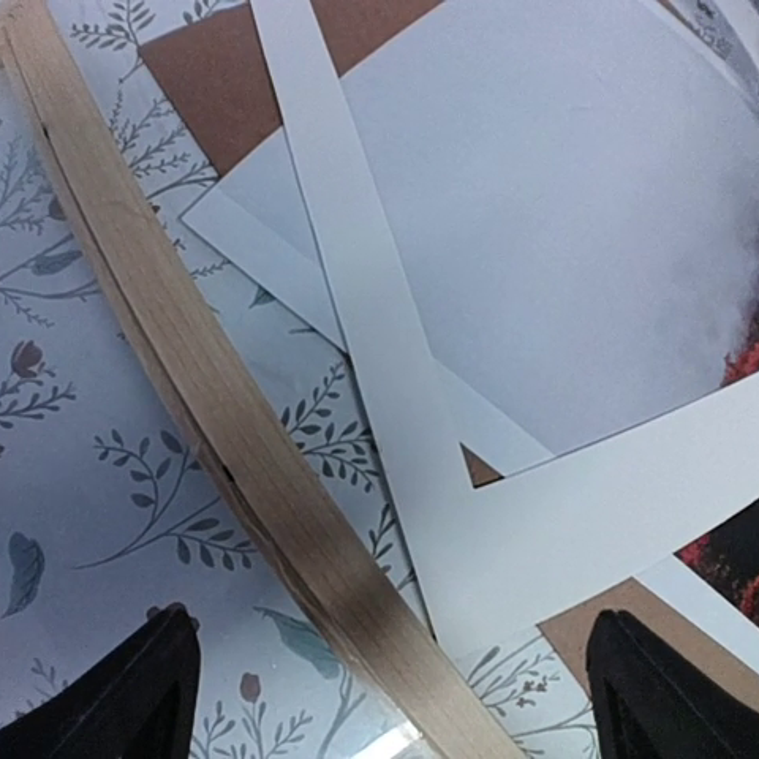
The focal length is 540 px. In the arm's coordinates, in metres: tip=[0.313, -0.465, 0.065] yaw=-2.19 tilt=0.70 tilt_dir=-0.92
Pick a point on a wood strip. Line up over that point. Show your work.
Wood strip: pixel (250, 457)
Spot straight below the gripper: (360, 607)
Error right in the picture: about -0.028 m
Error up in the picture: about 0.037 m
Picture right, in the arm's axes = (cos(yaw), sin(yaw)) = (cos(-2.19), sin(-2.19)) = (-0.580, -0.814)
Picture up, in the arm's axes = (-sin(yaw), cos(yaw)) = (0.814, -0.580)
Move = error right * picture right + error up * picture up = -0.028 * (-0.580, -0.814) + 0.037 * (0.814, -0.580) = (0.046, 0.001) m
New position = tip + move = (0.313, -0.465) + (0.046, 0.001) = (0.359, -0.464) m
Distance to move = sqrt(0.046^2 + 0.001^2) = 0.046 m
Lined up to begin with (within 0.02 m)? 0.046 >= 0.02, so no
